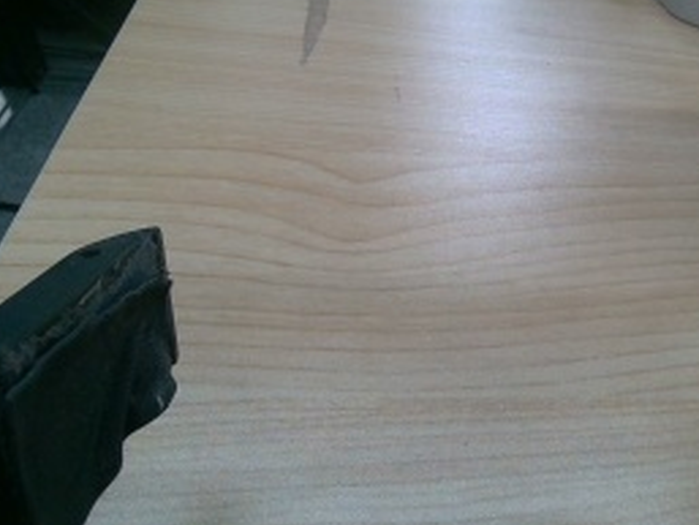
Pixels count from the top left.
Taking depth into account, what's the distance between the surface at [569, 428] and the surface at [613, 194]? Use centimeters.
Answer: 8.6 cm
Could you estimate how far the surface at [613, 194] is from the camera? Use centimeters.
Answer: 17.8 cm
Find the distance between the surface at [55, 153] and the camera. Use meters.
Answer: 0.174 m
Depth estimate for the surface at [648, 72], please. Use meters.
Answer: 0.233 m
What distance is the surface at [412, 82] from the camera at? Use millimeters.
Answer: 213 mm
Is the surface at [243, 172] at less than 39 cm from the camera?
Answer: Yes
